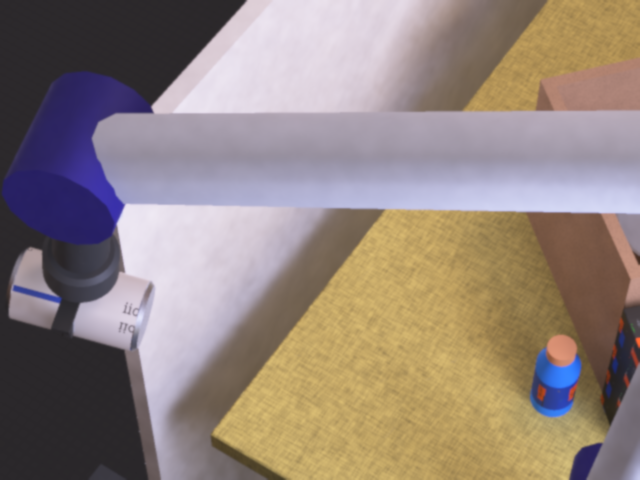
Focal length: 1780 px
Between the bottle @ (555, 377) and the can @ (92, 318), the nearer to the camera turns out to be the can.
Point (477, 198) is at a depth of 4.1 ft.
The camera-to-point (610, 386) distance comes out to 6.0 ft.
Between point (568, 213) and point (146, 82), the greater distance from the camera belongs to point (146, 82).
